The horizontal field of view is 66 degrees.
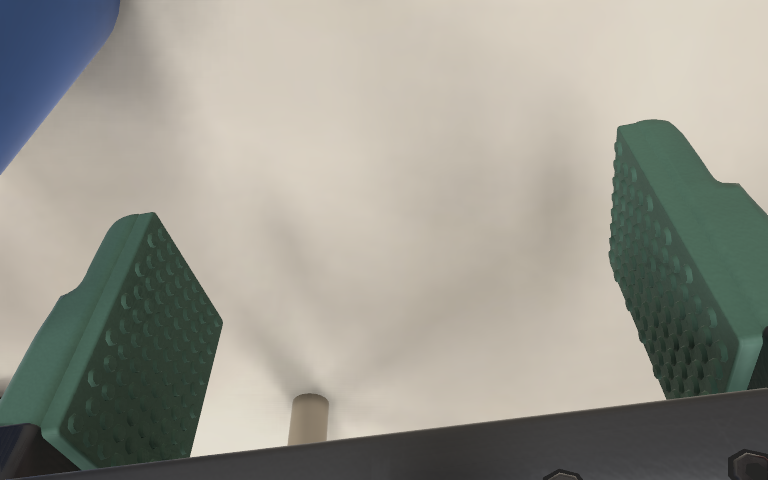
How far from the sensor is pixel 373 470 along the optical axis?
64 mm

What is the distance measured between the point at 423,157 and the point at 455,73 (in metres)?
0.034

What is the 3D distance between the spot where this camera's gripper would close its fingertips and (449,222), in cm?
10.6

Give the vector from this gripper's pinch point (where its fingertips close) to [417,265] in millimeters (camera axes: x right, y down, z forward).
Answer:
(12, 12, 119)

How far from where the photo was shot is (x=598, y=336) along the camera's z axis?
0.935 feet

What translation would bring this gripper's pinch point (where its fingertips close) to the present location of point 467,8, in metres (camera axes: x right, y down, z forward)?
(0.023, -0.069, 0.046)

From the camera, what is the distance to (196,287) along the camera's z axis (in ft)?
0.449

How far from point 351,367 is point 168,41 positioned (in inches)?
7.06

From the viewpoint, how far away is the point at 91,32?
156mm

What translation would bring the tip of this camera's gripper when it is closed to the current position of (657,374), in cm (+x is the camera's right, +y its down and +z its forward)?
(5.0, 2.6, -2.1)

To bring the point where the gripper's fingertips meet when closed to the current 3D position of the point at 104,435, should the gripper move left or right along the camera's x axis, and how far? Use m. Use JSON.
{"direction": "left", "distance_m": 0.048}

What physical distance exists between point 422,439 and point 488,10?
0.147 m

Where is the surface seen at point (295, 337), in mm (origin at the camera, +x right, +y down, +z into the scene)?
(-43, 47, 283)

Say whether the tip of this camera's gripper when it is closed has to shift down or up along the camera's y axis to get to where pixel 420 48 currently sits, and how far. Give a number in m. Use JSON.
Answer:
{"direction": "up", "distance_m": 0.060}

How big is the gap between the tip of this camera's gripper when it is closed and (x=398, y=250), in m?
0.114

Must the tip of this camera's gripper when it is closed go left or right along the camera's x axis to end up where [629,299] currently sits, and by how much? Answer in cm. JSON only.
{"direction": "right", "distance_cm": 5.0}

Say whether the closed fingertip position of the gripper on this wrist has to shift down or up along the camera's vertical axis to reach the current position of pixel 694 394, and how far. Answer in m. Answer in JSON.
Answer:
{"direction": "down", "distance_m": 0.025}

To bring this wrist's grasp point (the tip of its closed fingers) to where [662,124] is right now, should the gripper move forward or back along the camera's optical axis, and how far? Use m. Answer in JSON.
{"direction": "back", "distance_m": 0.023}

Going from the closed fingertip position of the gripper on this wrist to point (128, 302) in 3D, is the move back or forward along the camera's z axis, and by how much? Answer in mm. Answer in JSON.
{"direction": "back", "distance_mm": 22}

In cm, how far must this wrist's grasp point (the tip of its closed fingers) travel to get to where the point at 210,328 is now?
4.9
